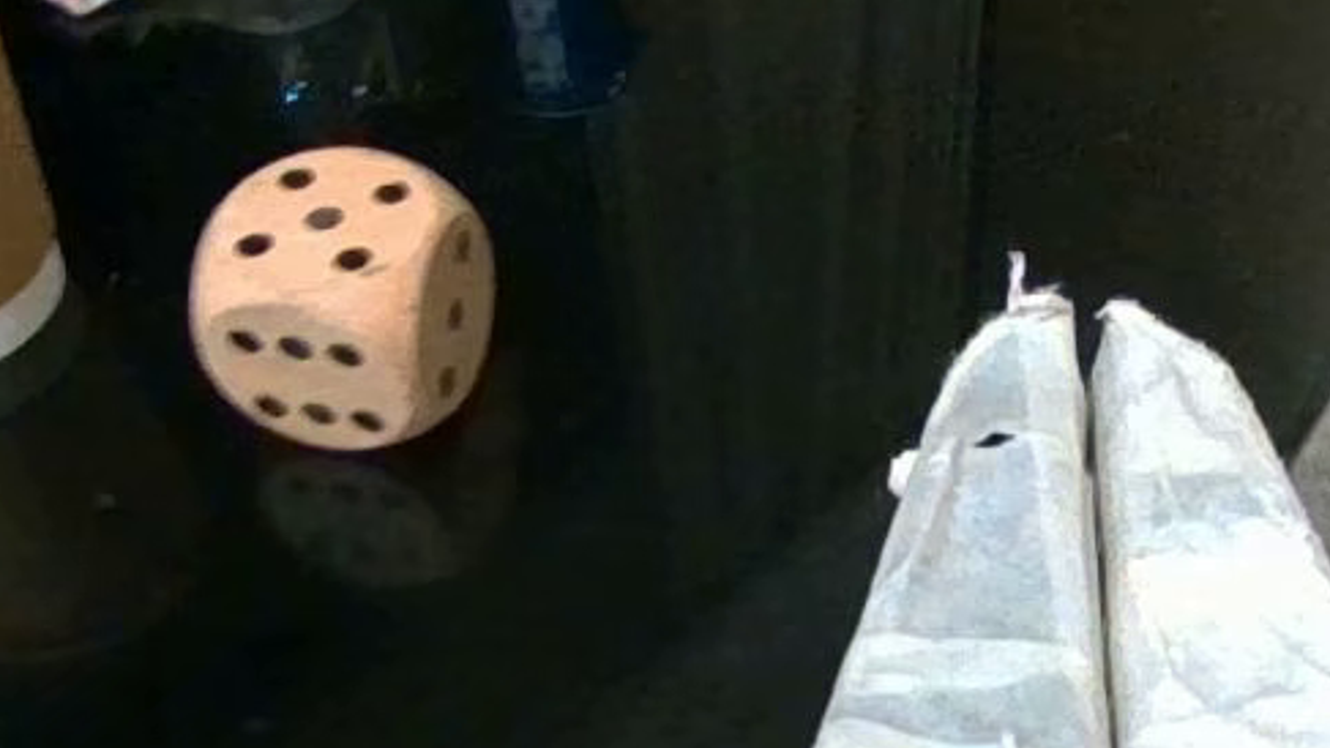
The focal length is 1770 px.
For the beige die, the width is 64 mm.
